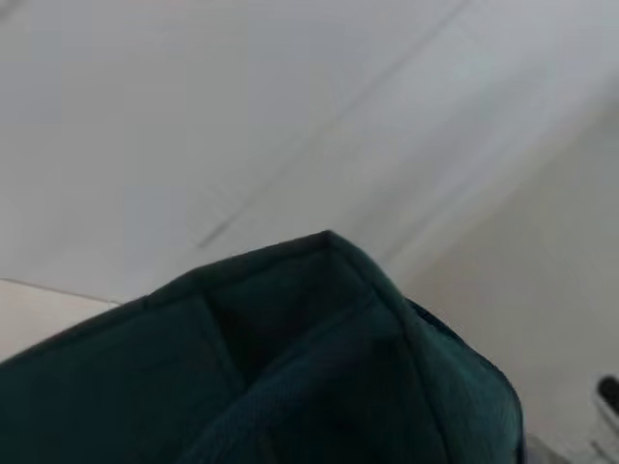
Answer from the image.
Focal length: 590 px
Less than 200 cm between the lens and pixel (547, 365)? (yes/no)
yes
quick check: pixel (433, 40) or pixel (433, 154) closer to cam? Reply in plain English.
The nearer to the camera, of pixel (433, 40) and pixel (433, 154), is pixel (433, 40).
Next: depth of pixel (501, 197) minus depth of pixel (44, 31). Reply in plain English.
Measured from the camera, pixel (501, 197) sits behind pixel (44, 31) by 113.7 cm.
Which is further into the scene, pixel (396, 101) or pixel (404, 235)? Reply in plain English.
Between pixel (404, 235) and pixel (396, 101), the one that lies farther from the camera is pixel (404, 235).
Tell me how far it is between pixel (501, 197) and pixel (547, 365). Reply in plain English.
The straight-line distance between pixel (501, 197) and pixel (547, 365) is 47.5 cm.
